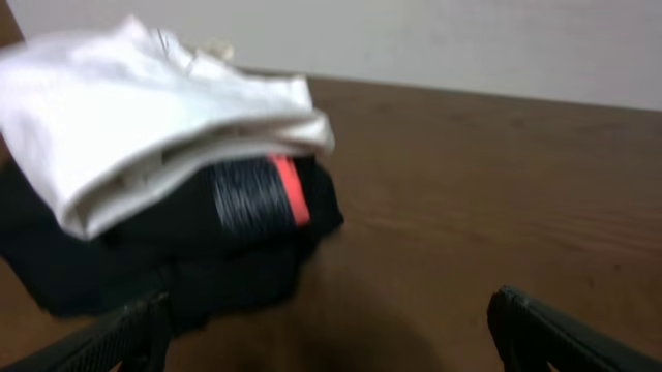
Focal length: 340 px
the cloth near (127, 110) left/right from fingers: left: 10 centimeters
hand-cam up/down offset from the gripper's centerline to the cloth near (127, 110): up: 3 centimeters
